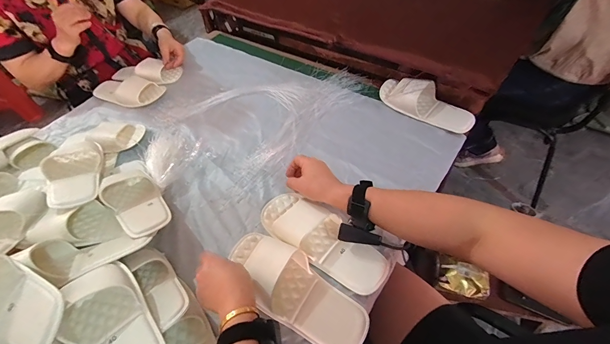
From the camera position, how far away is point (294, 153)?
706mm

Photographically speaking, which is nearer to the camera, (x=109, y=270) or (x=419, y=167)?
(x=109, y=270)

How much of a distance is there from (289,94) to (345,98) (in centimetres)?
15.3

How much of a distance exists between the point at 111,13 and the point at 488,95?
3.752ft

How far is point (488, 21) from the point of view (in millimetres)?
1180

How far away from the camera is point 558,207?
1274 mm

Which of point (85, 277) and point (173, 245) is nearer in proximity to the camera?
point (85, 277)

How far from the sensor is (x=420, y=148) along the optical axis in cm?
69.3

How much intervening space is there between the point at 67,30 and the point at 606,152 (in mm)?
2201

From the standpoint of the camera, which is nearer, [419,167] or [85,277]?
[85,277]

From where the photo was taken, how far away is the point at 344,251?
0.531m

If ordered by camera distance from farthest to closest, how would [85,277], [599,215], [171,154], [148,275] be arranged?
[599,215] → [171,154] → [148,275] → [85,277]

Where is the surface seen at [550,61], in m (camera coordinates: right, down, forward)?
(0.806, -0.361, 1.000)

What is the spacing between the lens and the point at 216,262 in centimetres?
45.2

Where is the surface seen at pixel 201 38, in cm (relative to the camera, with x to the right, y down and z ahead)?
(-37.2, -48.0, 109.8)

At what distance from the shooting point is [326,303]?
1.596 feet

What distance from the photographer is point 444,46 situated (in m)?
1.369

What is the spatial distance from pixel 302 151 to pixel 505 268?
1.498ft

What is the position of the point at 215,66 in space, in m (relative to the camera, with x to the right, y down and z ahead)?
(-0.306, -0.361, 1.044)

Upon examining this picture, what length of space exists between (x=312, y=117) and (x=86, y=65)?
0.786 m

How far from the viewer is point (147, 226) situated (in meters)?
0.542

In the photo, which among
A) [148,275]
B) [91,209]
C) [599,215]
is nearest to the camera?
[148,275]

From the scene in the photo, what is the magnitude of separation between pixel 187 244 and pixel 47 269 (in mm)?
212
